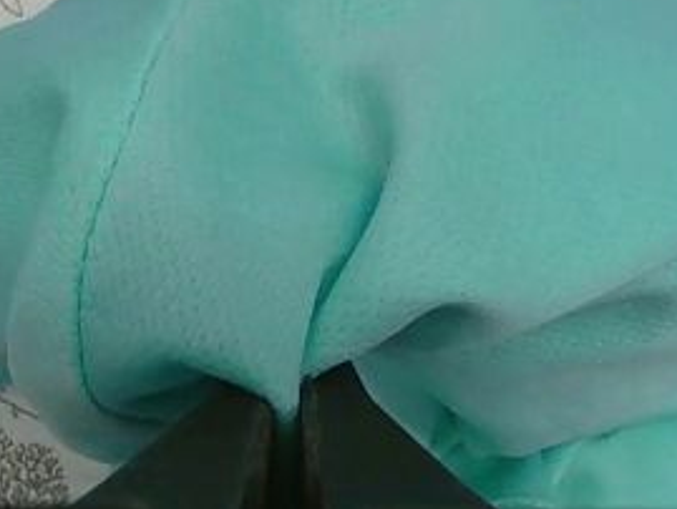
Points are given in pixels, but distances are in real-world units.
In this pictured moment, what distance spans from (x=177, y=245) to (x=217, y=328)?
0.43 inches

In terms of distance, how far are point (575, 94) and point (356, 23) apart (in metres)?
0.030

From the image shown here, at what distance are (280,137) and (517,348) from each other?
0.047 metres

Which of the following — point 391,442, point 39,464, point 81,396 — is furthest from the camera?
point 39,464

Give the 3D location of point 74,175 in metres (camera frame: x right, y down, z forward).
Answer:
(-0.032, -0.010, 0.118)

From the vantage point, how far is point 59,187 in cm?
11.8

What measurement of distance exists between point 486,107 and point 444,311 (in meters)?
0.027

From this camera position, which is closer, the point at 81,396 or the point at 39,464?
the point at 81,396

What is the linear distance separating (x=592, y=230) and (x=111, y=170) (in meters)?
0.060

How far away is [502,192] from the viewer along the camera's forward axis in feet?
0.408

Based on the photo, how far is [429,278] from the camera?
11.9cm

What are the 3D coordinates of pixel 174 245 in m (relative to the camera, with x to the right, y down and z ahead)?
(-0.019, -0.001, 0.116)

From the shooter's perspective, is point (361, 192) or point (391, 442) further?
point (361, 192)

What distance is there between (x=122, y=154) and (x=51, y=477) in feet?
0.553

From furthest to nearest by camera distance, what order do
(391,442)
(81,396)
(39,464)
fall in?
1. (39,464)
2. (81,396)
3. (391,442)

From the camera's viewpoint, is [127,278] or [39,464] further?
[39,464]

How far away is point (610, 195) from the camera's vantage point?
12.7 cm

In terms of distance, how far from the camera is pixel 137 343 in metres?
0.116

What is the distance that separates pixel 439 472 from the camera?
0.090 m

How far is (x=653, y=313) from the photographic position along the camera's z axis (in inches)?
5.57

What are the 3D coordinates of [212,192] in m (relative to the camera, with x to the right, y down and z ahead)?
(-0.015, -0.007, 0.118)

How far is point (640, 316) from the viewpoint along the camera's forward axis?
0.465ft

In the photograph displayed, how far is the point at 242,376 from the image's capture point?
0.113 metres
